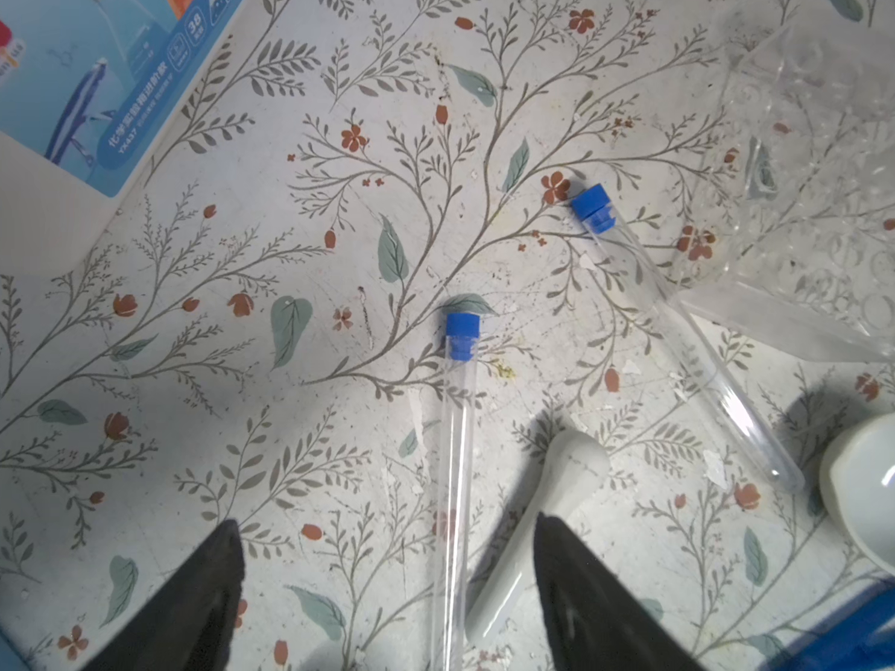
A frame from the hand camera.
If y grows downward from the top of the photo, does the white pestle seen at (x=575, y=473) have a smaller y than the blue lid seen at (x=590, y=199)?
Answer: No.
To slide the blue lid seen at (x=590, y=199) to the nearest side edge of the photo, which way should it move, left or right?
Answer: Right.
